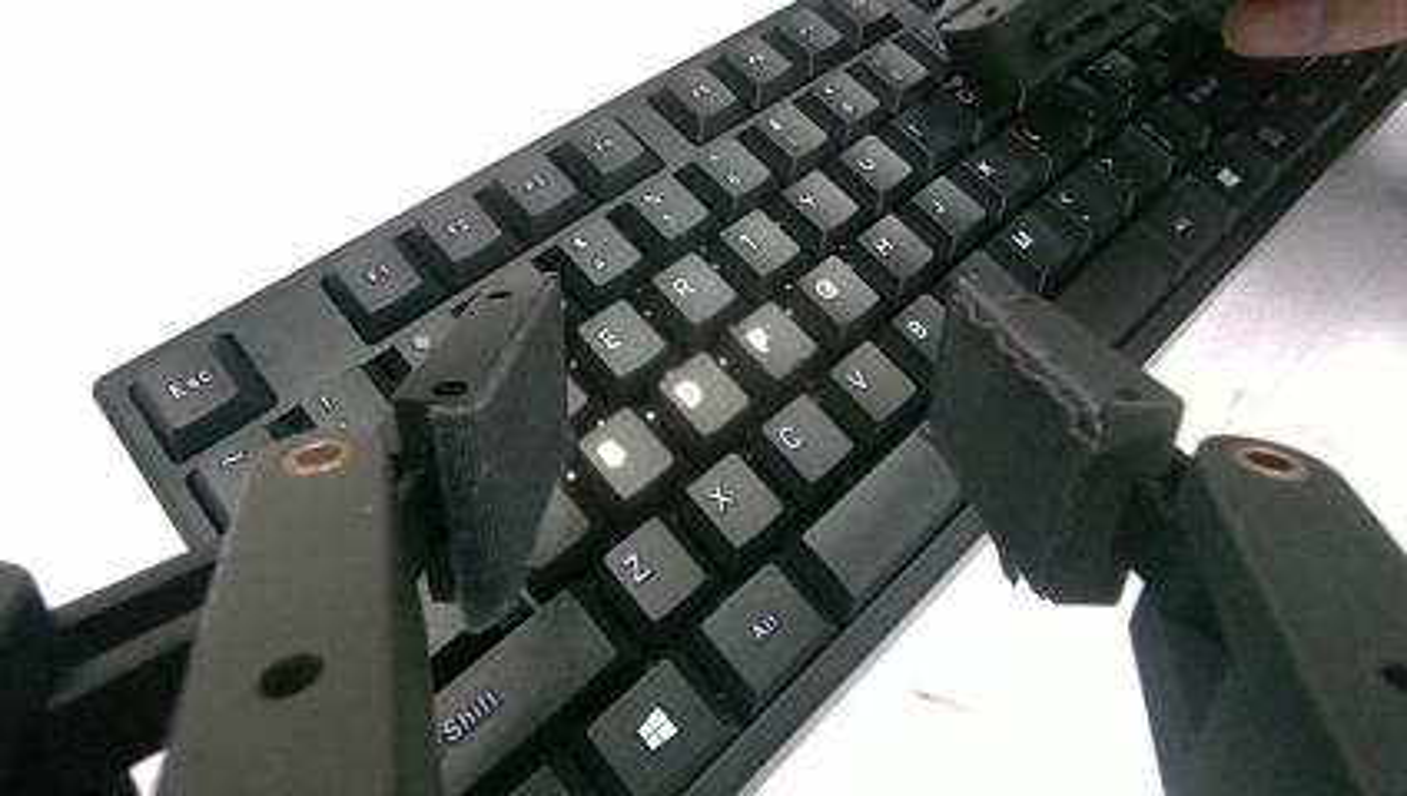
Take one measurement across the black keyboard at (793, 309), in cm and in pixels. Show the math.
Physical span ≈ 12.9 cm
Edge pixels: (664, 73), (941, 580)
Span in the image = √((941 - 664)² + (580 - 73)²) = 578 px
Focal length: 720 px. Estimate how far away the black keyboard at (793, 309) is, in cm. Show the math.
Depth = focal length × physical span / span in the image = 720 × 12.9 / 578 = 16.1 cm
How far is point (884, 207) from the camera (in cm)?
16.5
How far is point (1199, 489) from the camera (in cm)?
6.8
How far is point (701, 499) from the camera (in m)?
0.129
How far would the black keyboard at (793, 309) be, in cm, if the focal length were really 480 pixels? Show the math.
Depth = focal length × physical span / span in the image = 480 × 12.9 / 578 = 10.7 cm
